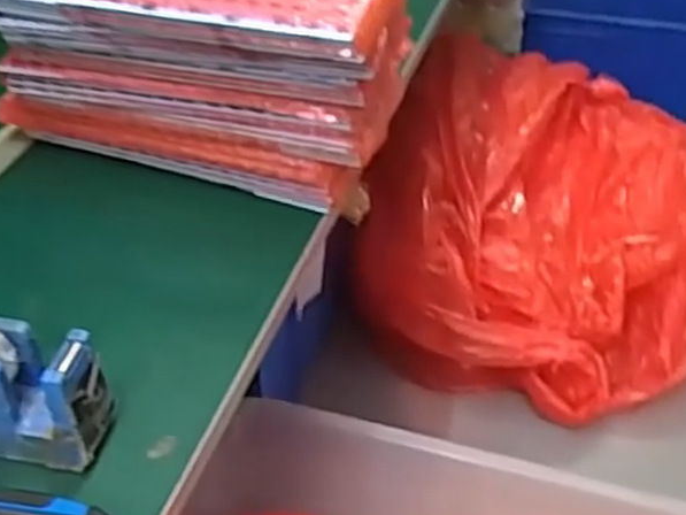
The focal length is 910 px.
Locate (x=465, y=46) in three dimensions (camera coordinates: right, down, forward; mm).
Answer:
(250, -430, 1888)

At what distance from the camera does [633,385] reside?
1.48m

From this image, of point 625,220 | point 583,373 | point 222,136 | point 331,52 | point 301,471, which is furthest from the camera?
point 625,220

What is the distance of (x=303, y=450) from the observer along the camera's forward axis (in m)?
1.11

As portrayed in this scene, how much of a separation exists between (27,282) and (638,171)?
4.446 ft

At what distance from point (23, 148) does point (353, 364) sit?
84.9 cm

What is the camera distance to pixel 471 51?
1880mm

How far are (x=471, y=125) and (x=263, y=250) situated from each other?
3.323 ft

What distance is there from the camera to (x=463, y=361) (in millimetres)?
1511

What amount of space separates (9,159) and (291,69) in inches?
11.85

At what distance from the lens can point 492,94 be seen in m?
1.77

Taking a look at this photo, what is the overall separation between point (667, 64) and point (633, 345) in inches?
33.73

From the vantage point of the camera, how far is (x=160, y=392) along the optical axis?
61.4 cm

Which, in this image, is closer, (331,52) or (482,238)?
(331,52)

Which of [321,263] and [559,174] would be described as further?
[559,174]

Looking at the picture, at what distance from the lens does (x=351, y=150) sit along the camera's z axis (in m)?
0.73

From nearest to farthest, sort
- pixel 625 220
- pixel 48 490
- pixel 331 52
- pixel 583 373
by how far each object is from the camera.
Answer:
pixel 48 490 < pixel 331 52 < pixel 583 373 < pixel 625 220

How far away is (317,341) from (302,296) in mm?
104

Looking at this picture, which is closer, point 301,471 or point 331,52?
point 331,52

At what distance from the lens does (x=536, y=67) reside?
178.7 cm

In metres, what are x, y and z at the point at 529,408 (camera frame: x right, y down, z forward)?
(0.308, 0.251, 1.517)

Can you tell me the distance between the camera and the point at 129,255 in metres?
0.73

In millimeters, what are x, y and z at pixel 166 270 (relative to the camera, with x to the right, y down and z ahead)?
(-141, 11, 720)
